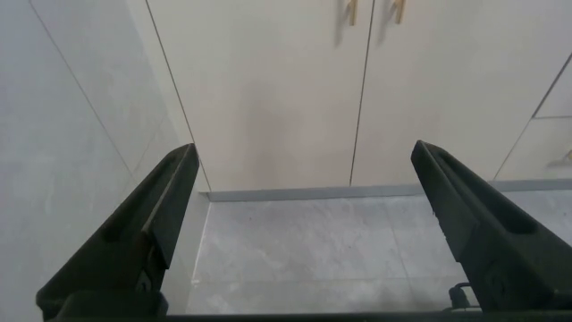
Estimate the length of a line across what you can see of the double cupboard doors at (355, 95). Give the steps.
Real size: about 80.3 cm
Edges: (180, 95), (542, 95)
Size in pixels = 542 - 180 = 362 px
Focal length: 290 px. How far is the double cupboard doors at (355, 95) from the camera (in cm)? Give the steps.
Distance from the camera = focal length * real size / size in pixels = 290 * 80.3 / 362 = 64.3 cm
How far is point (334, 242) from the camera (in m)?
0.81
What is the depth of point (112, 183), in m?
0.45
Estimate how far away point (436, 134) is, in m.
0.71
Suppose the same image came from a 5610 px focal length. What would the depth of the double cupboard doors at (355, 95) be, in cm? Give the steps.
Distance from the camera = focal length * real size / size in pixels = 5610 * 80.3 / 362 = 1244.4 cm
